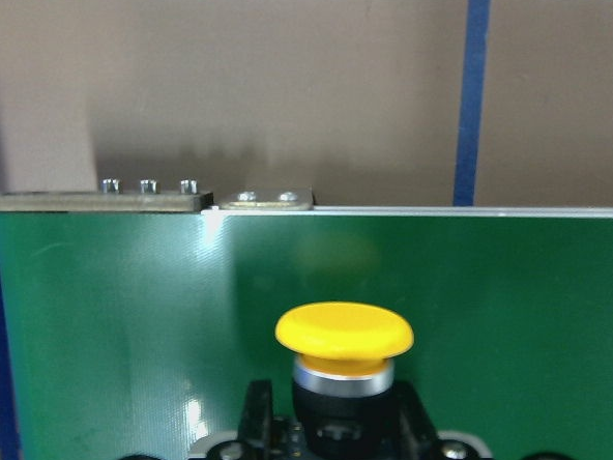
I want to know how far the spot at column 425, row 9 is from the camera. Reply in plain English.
Close to 22.2 centimetres.
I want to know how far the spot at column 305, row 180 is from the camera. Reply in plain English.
Close to 23.6 centimetres.
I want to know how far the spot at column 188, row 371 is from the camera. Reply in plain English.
Close to 18.2 centimetres.
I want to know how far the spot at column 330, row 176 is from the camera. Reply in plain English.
Close to 23.6 centimetres.
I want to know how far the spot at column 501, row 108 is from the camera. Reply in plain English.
Close to 22.8 centimetres.
